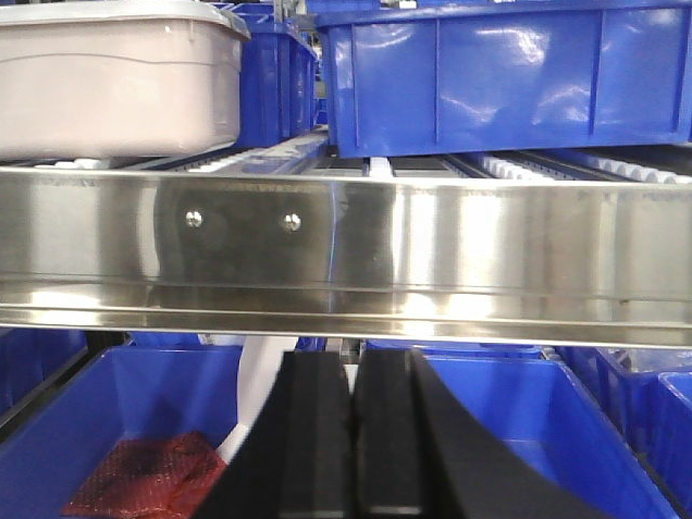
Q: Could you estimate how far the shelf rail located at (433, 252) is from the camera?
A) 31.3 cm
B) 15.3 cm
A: A
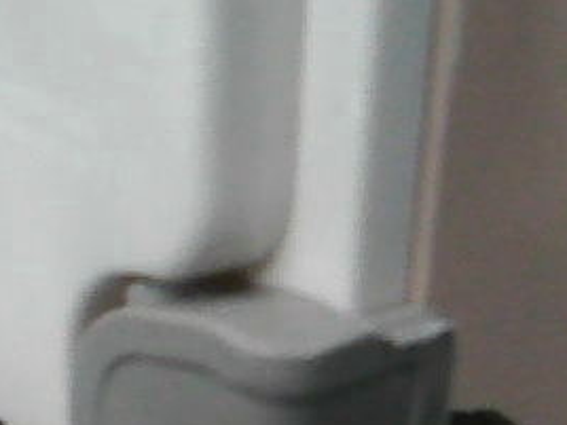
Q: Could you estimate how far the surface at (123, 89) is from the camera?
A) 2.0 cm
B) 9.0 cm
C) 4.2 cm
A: B
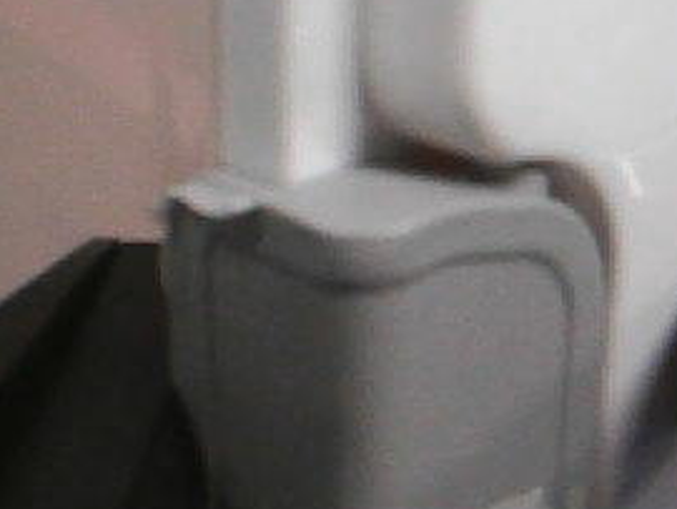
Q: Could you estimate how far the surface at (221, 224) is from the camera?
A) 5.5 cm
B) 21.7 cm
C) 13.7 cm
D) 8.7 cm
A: D
